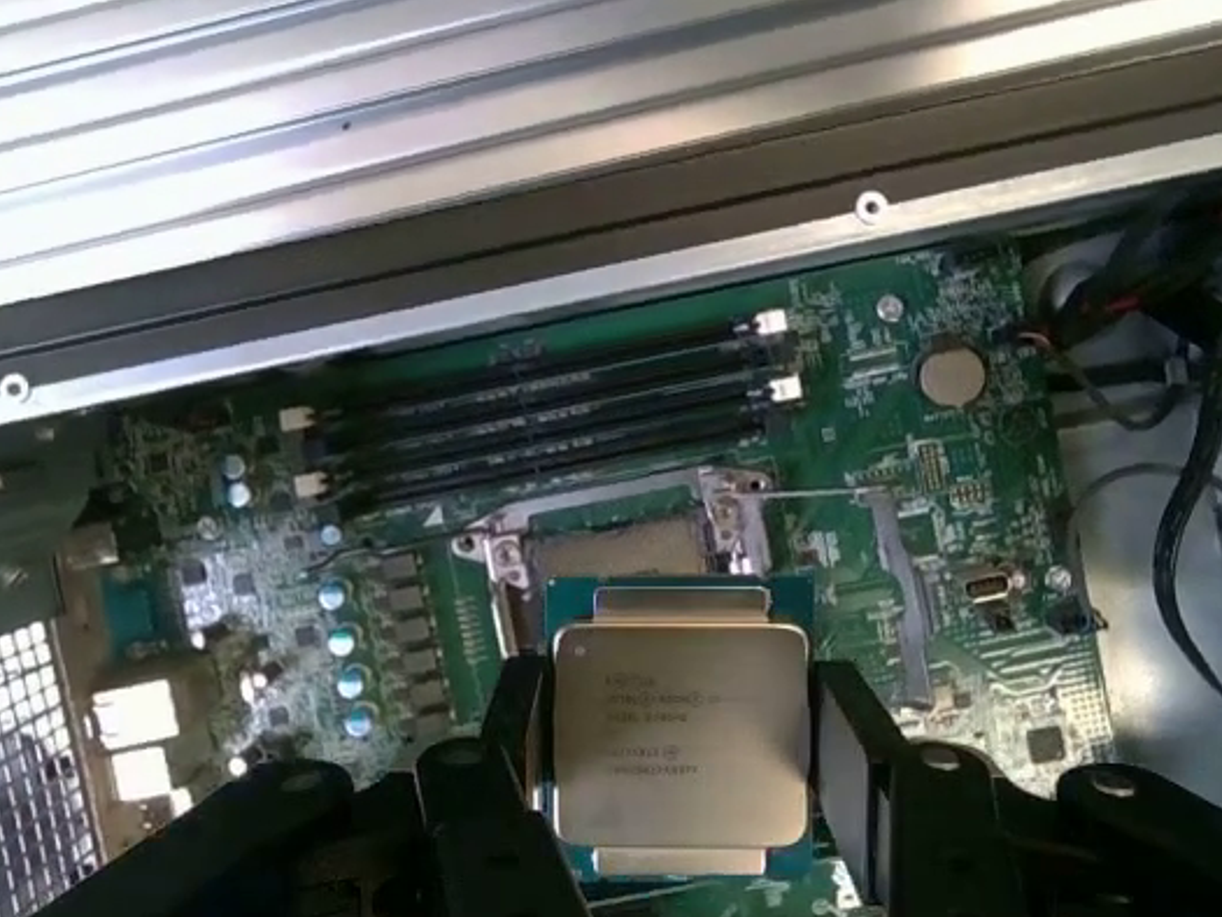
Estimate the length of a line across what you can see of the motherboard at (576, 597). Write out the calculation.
Real span ≈ 30.4 cm
Opposite edges: (107, 685), (1063, 506)
Apparent span = √((1063 − 107)² + (685 − 506)²) = 973 px
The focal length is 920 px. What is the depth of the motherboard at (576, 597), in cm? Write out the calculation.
Distance from the camera = focal length × real span ÷ apparent span = 920 × 30.4 ÷ 973 = 28.7 cm
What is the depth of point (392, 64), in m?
0.321
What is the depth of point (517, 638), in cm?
29.5
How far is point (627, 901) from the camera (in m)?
0.299
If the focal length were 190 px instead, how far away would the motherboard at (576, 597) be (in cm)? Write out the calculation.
Distance from the camera = focal length × real span ÷ apparent span = 190 × 30.4 ÷ 973 = 5.9 cm
